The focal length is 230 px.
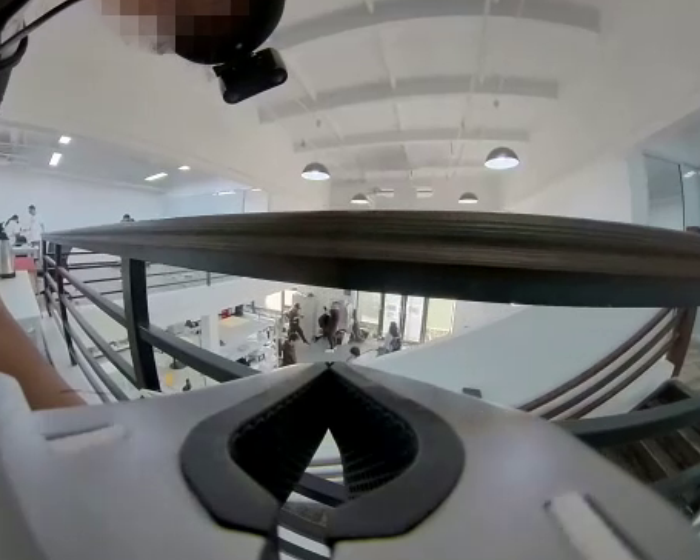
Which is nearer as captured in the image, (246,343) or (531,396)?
(531,396)

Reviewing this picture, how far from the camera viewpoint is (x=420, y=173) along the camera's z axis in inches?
187.87

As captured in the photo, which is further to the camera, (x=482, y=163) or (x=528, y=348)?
(x=482, y=163)

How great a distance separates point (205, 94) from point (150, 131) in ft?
3.123

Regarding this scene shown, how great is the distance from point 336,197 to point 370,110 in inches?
117.25

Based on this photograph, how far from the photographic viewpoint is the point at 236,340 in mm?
3499

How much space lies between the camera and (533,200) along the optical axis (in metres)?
3.225

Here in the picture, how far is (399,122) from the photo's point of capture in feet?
10.301

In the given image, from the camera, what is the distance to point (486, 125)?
9.383 ft

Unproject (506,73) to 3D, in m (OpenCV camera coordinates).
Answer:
(1.840, -2.291, 1.812)

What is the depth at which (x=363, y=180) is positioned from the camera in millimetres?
5496

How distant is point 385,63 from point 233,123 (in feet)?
7.281

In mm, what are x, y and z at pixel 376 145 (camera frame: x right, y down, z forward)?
(477, -2318, 3659)

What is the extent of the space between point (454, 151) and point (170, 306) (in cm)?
496.7

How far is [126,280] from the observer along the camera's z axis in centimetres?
30.3

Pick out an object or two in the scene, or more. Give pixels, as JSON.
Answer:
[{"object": "handrail", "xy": [488, 253]}]

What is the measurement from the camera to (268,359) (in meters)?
4.395

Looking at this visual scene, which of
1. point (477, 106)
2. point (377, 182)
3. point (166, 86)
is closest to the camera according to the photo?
point (166, 86)
